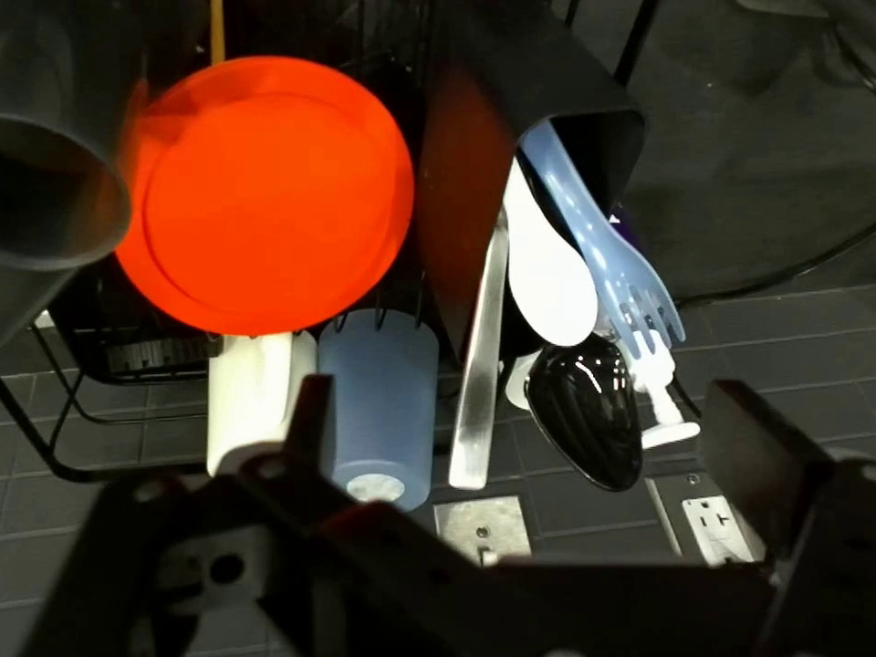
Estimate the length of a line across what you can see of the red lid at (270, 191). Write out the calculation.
True span ≈ 15.1 cm
Endpoints: (246, 334), (293, 60)
Span in pixels = √((293 − 246)² + (334 − 60)²) = 278 px
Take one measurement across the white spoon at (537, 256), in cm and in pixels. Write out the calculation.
True span ≈ 2.8 cm
Endpoints: (508, 275), (564, 240)
Span in pixels = √((564 − 508)² + (275 − 240)²) = 66 px
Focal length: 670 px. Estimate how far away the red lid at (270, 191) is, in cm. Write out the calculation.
Distance = focal length × true span ÷ span in pixels = 670 × 15.1 ÷ 278 = 36.4 cm
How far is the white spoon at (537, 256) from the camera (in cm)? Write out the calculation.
Distance = focal length × true span ÷ span in pixels = 670 × 2.8 ÷ 66 = 28.4 cm
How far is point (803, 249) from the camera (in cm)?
55.7
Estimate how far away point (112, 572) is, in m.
0.088
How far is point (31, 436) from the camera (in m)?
0.411
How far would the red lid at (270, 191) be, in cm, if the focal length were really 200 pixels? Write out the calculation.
Distance = focal length × true span ÷ span in pixels = 200 × 15.1 ÷ 278 = 10.9 cm
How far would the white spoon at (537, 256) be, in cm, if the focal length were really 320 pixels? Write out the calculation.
Distance = focal length × true span ÷ span in pixels = 320 × 2.8 ÷ 66 = 13.6 cm
